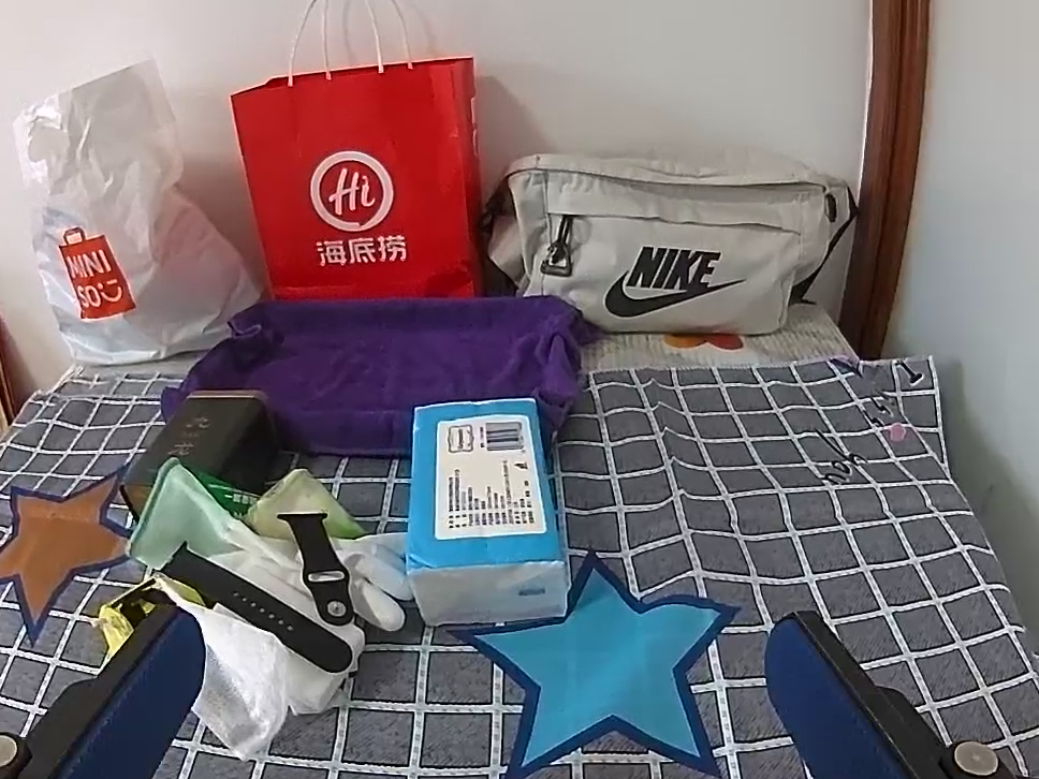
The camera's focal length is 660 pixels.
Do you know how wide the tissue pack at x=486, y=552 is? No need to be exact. 9 centimetres
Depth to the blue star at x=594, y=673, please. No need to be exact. 35 centimetres
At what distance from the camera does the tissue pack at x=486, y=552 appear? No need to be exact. 37 centimetres
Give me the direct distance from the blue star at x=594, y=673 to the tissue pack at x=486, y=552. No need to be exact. 9 centimetres
